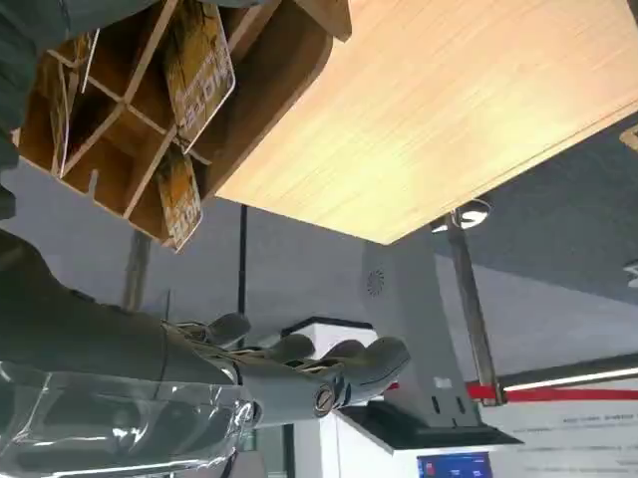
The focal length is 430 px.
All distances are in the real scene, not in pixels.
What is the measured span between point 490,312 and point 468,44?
3.650 metres

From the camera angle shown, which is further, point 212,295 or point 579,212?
point 212,295

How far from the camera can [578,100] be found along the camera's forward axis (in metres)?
0.386

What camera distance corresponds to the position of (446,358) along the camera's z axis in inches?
52.56

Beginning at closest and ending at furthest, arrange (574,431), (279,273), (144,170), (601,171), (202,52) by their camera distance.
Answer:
(202,52), (144,170), (601,171), (279,273), (574,431)

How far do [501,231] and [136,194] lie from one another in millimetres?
2344

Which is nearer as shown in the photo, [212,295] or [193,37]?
[193,37]

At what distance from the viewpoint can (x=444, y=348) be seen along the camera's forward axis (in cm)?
135.3

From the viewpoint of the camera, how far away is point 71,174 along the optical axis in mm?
284

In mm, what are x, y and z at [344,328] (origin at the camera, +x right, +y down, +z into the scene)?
(217, 779, 3762)

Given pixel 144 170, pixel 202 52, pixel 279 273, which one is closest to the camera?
pixel 202 52

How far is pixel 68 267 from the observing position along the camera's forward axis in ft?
7.869

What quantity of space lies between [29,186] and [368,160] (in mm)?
1767

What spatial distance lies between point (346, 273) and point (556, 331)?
2871 mm

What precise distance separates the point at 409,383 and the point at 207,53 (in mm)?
1244

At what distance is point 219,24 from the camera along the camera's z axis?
6.64 inches

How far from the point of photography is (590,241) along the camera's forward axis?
2528 mm

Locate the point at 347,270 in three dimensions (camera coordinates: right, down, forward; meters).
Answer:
(0.174, 0.196, 2.697)

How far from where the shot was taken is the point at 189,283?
267.7cm

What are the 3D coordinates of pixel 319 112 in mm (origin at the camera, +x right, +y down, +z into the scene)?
(0, -110, 373)

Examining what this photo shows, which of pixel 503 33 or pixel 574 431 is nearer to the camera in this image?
pixel 503 33

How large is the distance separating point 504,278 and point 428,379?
1949 millimetres

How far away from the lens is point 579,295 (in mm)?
3405
